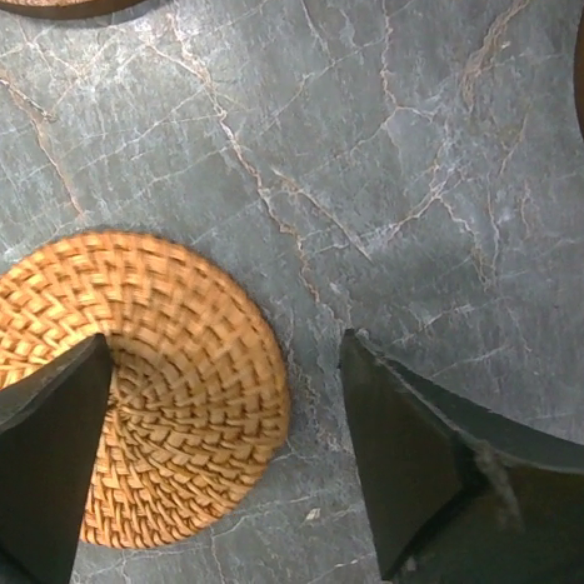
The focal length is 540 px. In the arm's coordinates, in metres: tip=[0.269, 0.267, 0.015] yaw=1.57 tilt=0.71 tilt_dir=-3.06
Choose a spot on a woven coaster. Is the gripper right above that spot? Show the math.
Woven coaster: at (120, 284)
Spot straight below the gripper: (225, 343)
Offset right in the picture: about -0.029 m
Offset up in the picture: about 0.016 m
Picture right, in the arm's axes = (cos(yaw), sin(yaw)) = (cos(1.57), sin(1.57)) = (0.001, 1.000)
Picture up, in the arm's axes = (-sin(yaw), cos(yaw)) = (-1.000, 0.001)
Move = offset right * picture right + offset up * picture up = -0.029 * (0.001, 1.000) + 0.016 * (-1.000, 0.001) = (-0.016, -0.029) m
New position = tip + move = (0.269, 0.267) + (-0.016, -0.029) = (0.253, 0.238) m
Distance to move = sqrt((-0.016)^2 + (-0.029)^2) = 0.033 m
Lined up (within 0.02 m)? 0.033 >= 0.02, so no
